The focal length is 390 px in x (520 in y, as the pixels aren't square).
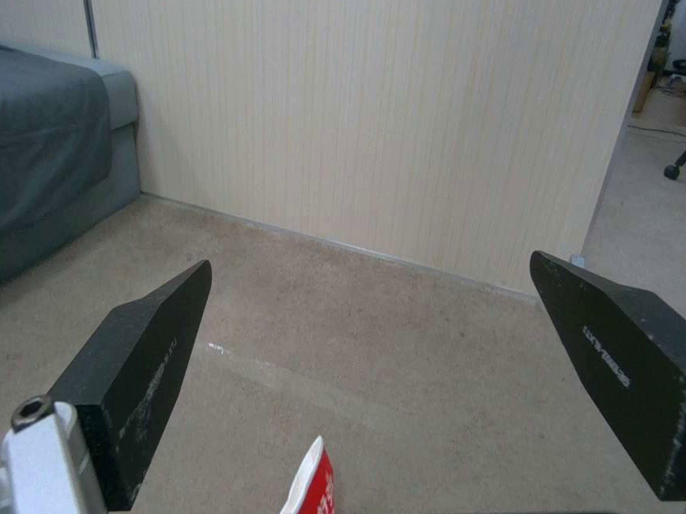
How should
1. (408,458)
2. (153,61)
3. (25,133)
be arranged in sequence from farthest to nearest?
1. (153,61)
2. (25,133)
3. (408,458)

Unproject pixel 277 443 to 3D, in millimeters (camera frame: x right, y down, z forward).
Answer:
(-103, 219, 598)

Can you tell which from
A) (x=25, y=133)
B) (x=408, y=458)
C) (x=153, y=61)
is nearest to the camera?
(x=408, y=458)

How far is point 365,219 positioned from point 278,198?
24.2 cm

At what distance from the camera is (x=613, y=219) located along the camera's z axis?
1.393 metres

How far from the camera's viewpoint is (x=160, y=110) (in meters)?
1.038

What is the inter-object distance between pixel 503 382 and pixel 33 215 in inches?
39.22

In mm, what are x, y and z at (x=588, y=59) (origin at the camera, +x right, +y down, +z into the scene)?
(482, -291, 757)

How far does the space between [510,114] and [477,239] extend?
0.765 feet

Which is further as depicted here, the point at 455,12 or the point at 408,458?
the point at 455,12

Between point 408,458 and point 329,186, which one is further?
point 329,186

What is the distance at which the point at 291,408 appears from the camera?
2.135 feet

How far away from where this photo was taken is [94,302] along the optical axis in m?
0.791

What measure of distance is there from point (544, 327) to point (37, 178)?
1.138m

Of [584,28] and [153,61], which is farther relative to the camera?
[153,61]

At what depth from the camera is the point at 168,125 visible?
41.33 inches

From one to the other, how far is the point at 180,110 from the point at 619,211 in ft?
5.103

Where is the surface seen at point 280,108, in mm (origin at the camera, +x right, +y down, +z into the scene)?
(-154, -273, 942)

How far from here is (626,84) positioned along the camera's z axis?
2.486ft

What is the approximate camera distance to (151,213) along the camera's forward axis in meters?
1.080

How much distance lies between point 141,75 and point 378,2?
643 mm

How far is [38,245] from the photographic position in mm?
858

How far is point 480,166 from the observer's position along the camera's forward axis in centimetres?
88.4
